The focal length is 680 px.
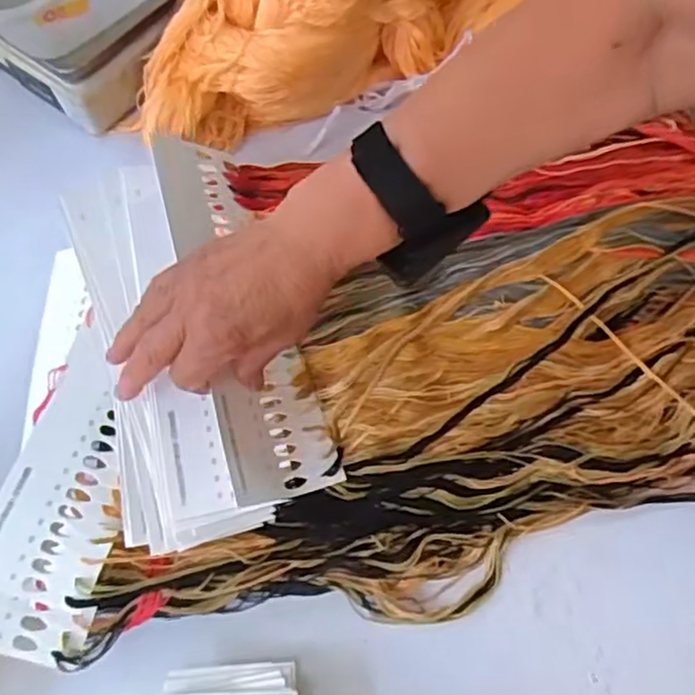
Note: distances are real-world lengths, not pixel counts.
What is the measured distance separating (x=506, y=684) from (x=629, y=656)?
80 mm

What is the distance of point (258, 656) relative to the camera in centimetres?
44.8

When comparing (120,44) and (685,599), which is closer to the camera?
(685,599)

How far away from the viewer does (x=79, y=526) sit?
428 mm

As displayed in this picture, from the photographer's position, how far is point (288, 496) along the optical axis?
1.401 ft

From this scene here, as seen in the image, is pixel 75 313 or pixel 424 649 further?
pixel 75 313

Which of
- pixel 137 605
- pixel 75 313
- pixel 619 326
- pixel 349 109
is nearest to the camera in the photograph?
pixel 137 605

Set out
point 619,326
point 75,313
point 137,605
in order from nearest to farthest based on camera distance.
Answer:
point 137,605, point 619,326, point 75,313

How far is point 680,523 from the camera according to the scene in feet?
1.503

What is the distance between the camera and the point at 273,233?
0.381 metres

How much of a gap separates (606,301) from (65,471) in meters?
0.373

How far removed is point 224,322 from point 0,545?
199 mm

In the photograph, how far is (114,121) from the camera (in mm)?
647

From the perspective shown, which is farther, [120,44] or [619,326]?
[120,44]

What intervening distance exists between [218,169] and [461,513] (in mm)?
308

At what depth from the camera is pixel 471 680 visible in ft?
1.428

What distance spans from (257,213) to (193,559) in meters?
0.254

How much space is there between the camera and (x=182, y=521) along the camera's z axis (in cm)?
41.6

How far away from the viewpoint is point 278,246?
0.376m

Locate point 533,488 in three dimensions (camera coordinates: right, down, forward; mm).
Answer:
(125, 94, 455)

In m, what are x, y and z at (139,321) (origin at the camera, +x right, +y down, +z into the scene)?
(-0.123, -0.016, 0.406)

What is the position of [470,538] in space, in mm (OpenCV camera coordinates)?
(81, 125, 451)

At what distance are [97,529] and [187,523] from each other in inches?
2.29
